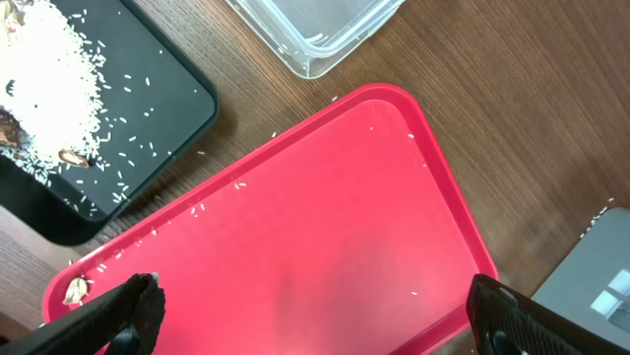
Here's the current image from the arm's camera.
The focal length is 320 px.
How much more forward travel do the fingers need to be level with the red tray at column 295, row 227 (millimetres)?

205 millimetres

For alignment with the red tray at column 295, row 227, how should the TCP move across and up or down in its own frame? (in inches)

0.8 inches left, 4.7 inches down

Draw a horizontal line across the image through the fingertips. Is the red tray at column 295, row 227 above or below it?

above

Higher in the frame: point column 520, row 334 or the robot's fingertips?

the robot's fingertips

